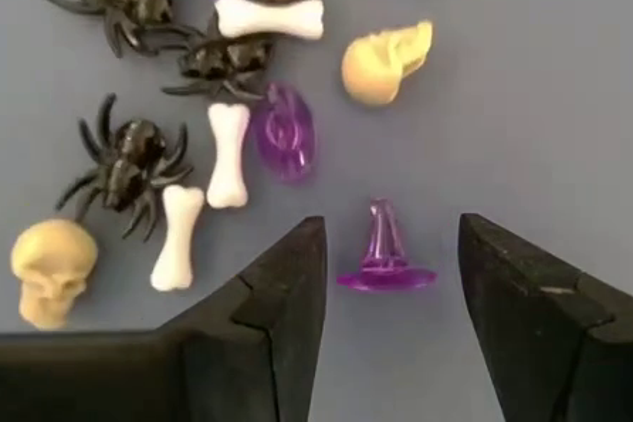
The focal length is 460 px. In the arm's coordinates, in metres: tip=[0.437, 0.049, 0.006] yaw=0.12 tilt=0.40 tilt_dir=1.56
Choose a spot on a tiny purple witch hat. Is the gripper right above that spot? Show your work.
Tiny purple witch hat: pixel (383, 274)
Going straight down, the gripper lands at: (388, 244)
Offset right in the image ≈ -0.002 m
Offset up in the image ≈ -0.007 m
Image right, in the arm's axes = (cos(yaw), sin(yaw)) = (cos(0.12), sin(0.12)) = (0.993, 0.120)
Image up, in the arm's axes = (-sin(yaw), cos(yaw)) = (-0.120, 0.993)
Move = offset right × image right + offset up × image up = -0.002 × (0.993, 0.120) + (-0.007) × (-0.120, 0.993) = (-0.001, -0.007) m
Target = tip + move = (0.437, 0.049) + (-0.001, -0.007) = (0.436, 0.042) m
Length of the move = √((-0.001)² + (-0.007)²) = 0.007 m
Lined up (within 0.02 m)? 0.007 < 0.02, so yes
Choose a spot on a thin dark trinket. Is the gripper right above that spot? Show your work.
Thin dark trinket: pixel (135, 171)
Going straight down, the gripper lands at: (388, 244)
Offset right in the image ≈ -0.060 m
Offset up in the image ≈ 0.017 m
Image right, in the arm's axes = (cos(yaw), sin(yaw)) = (cos(0.12), sin(0.12)) = (0.993, 0.120)
Image up, in the arm's axes = (-sin(yaw), cos(yaw)) = (-0.120, 0.993)
Move = offset right × image right + offset up × image up = -0.060 × (0.993, 0.120) + 0.017 × (-0.120, 0.993) = (-0.062, 0.010) m
Target = tip + move = (0.437, 0.049) + (-0.062, 0.010) = (0.375, 0.059) m
Length of the move = √((-0.062)² + 0.010²) = 0.063 m
Lined up (within 0.02 m)? 0.063 ≥ 0.02, so no
